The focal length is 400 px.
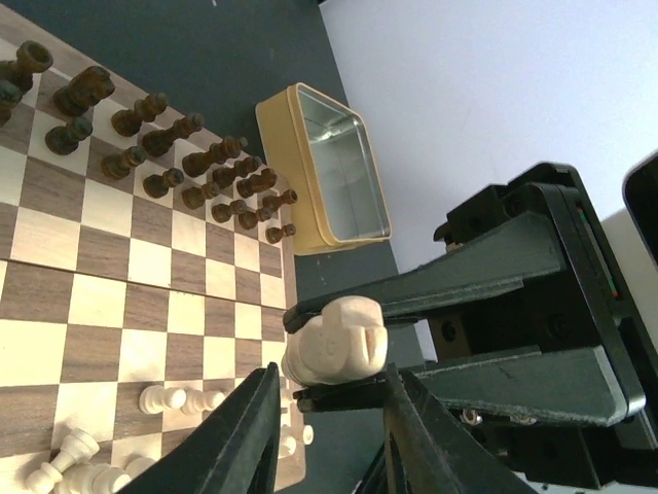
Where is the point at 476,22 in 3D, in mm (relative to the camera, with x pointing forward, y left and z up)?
(646, -236, 367)

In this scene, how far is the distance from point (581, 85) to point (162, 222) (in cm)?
62.7

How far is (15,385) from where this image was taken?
184 mm

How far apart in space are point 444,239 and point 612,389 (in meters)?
0.087

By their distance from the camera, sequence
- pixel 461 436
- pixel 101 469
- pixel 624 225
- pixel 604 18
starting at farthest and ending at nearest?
1. pixel 604 18
2. pixel 101 469
3. pixel 624 225
4. pixel 461 436

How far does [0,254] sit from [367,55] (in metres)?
0.687

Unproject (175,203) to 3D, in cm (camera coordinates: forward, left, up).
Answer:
(29.0, 11.2, 3.3)

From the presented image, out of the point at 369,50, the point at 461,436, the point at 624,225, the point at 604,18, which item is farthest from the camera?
the point at 369,50

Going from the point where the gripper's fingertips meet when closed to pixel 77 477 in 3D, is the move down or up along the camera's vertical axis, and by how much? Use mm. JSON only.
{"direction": "down", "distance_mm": 72}

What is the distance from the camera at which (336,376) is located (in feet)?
0.269

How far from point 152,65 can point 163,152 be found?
104 millimetres

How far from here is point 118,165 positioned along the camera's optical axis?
244 mm

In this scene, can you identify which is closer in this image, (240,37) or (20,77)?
(20,77)

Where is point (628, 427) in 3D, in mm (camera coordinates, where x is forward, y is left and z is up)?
(114, -85, -51)

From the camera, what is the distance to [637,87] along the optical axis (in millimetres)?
567

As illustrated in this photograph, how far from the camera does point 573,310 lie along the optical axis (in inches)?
4.46

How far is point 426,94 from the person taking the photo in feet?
2.289

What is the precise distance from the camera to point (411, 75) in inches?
27.70

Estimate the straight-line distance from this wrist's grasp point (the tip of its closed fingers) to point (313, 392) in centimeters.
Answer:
0.5

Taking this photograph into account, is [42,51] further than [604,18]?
No

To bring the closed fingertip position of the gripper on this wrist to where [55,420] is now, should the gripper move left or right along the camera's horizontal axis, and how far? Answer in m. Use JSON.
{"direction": "left", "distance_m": 0.135}

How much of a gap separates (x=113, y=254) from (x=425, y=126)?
594 mm

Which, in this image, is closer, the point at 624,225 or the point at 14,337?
the point at 624,225

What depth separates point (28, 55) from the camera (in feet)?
0.637

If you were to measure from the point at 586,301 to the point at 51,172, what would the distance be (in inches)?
10.07

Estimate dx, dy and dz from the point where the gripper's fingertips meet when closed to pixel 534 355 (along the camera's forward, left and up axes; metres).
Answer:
(0.008, -0.052, 0.006)

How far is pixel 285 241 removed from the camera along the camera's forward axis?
15.66 inches
